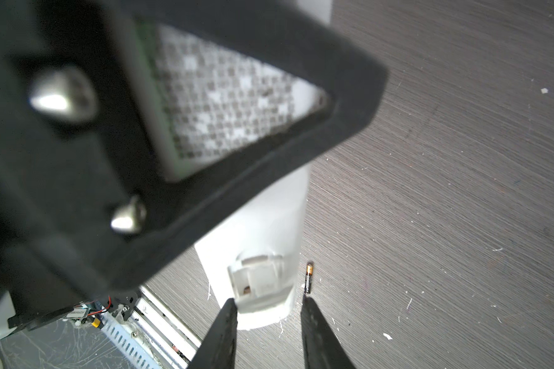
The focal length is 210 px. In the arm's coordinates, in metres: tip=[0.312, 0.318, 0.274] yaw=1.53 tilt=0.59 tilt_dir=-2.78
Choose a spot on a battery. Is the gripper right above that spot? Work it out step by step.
Battery: at (310, 266)
Spot straight below the gripper: (275, 297)
Gap right in the picture: about 0.001 m
Gap up in the picture: about -0.049 m, ignoring height (the point only appears above the landing spot because of the viewpoint)
Picture right, in the arm's axes = (cos(yaw), sin(yaw)) = (cos(1.53), sin(1.53)) = (0.041, 0.999)
Picture up, in the arm's axes = (-sin(yaw), cos(yaw)) = (-0.999, 0.041)
Move = gap right * picture right + gap up * picture up = 0.001 * (0.041, 0.999) + (-0.049) * (-0.999, 0.041) = (0.049, -0.001) m
Goal = tip + move = (0.312, 0.318) + (0.049, -0.001) = (0.361, 0.317) m
Length of the move = sqrt(0.049^2 + (-0.001)^2) = 0.049 m
Lined up (within 0.02 m)? 0.049 >= 0.02, so no
